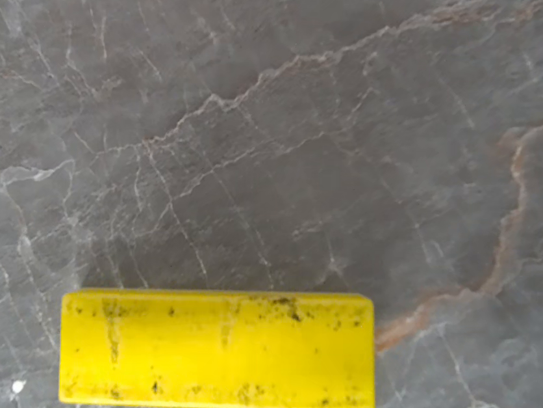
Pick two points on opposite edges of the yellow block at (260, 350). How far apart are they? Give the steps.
Real size ~ 8.9 cm
Edges: (61, 343), (373, 355)
Apparent size = sqrt((373 - 61)**2 + (355 - 343)**2) = 312 px
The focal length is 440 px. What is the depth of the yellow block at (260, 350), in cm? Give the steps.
Distance from the camera = focal length * real size / apparent size = 440 * 8.9 / 312 = 12.6 cm
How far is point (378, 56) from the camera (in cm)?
14.1
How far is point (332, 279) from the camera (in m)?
0.138
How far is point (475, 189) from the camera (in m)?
0.136
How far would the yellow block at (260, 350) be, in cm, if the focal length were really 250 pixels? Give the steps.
Distance from the camera = focal length * real size / apparent size = 250 * 8.9 / 312 = 7.1 cm
